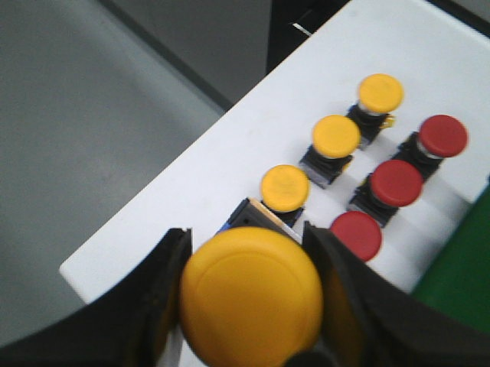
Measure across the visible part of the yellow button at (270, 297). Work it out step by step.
Physical span ≈ 3.7 cm
Edge pixels: (180, 297), (321, 297)
Span in pixels = 321 − 180 = 141 px
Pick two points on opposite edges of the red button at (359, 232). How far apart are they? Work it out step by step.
Physical span ≈ 3.5 cm
Edge pixels: (341, 215), (378, 250)
Span in pixels = √((378 − 341)² + (250 − 215)²) = 51 px
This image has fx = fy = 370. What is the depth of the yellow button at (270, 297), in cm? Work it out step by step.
Depth = focal length × physical span / span in pixels = 370 × 3.7 / 141 = 9.7 cm
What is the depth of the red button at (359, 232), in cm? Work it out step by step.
Depth = focal length × physical span / span in pixels = 370 × 3.5 / 51 = 25.4 cm
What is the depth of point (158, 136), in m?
1.261
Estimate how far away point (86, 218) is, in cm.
115.4
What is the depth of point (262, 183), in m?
0.289
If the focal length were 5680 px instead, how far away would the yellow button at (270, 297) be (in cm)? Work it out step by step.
Depth = focal length × physical span / span in pixels = 5680 × 3.7 / 141 = 149.0 cm
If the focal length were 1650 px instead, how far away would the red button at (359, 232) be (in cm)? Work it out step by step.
Depth = focal length × physical span / span in pixels = 1650 × 3.5 / 51 = 113.2 cm
